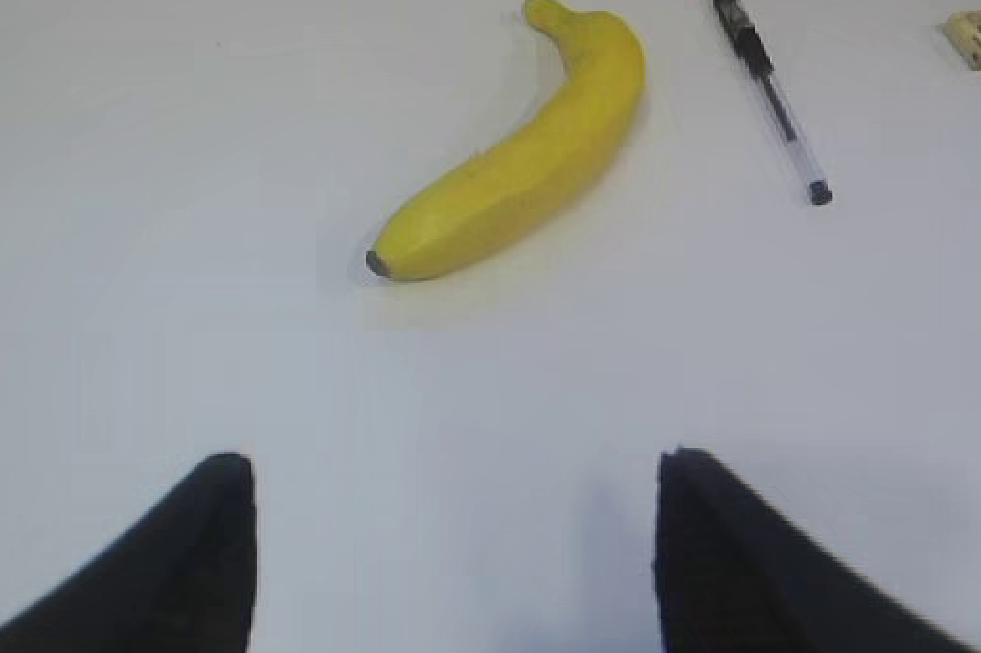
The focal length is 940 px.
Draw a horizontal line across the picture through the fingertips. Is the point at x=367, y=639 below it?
Yes.
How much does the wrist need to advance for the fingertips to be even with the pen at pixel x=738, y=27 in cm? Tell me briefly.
40.9 cm in the pointing direction.
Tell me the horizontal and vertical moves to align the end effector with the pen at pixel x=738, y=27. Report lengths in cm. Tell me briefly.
Slide 15.1 cm right and 1.2 cm up.
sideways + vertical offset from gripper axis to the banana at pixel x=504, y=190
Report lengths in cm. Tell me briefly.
It's 2.3 cm right and 3.8 cm down.
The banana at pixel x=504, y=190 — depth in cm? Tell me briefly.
That's 39.4 cm.
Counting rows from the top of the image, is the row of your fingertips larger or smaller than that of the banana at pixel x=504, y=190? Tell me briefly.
The row number is larger for the fingertips.
